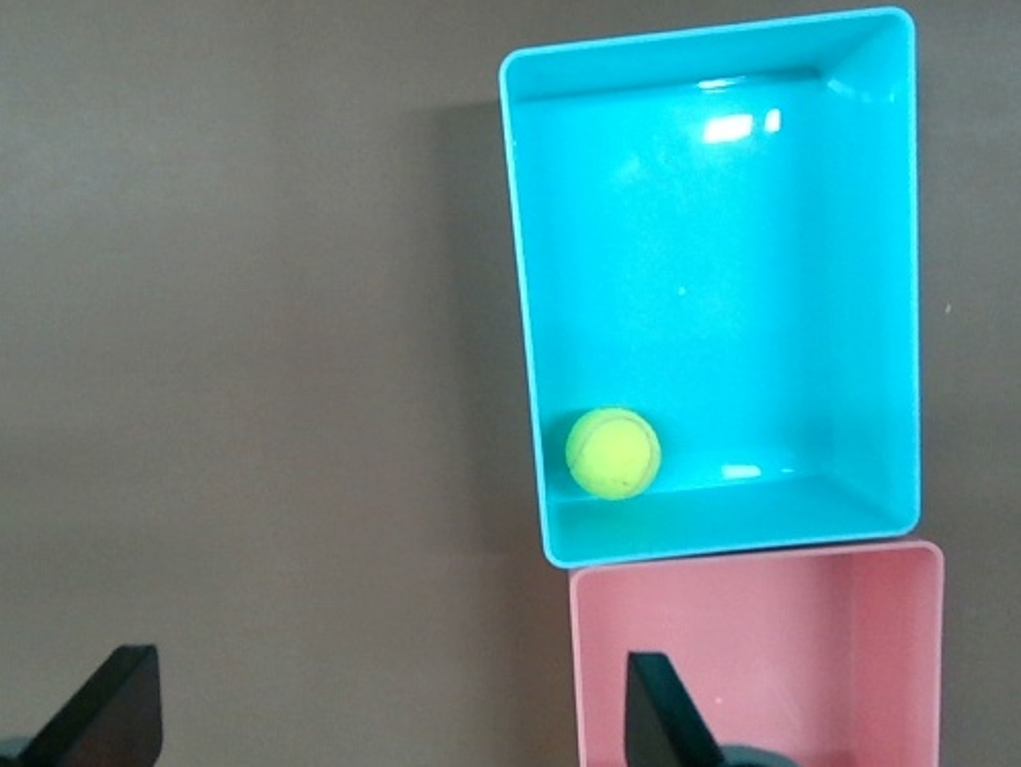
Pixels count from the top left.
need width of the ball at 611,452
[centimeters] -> Around 6.5 cm.
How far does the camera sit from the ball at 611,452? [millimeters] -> Around 533 mm.
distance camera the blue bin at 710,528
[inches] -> Around 21.1 in.
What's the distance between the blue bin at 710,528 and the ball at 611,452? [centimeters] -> Around 8.5 cm.
